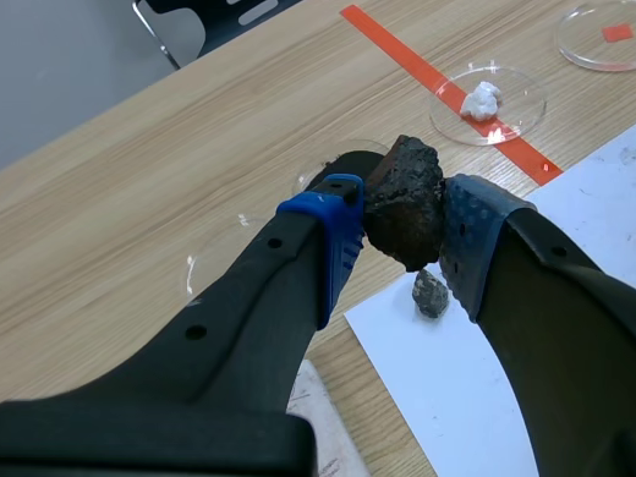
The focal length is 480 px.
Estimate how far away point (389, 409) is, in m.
0.271
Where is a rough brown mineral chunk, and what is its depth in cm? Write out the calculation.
Pixel: (405, 188)
Opposite edges: (402, 262), (405, 136)
Span in pixels = sqrt((405 - 402)**2 + (262 - 136)**2) = 126 px
Physical span ~ 3.4 cm
Distance from the camera = focal length * physical span / span in pixels = 480 * 3.4 / 126 = 13.0 cm
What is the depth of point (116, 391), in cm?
6.4
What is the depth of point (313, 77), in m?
0.478
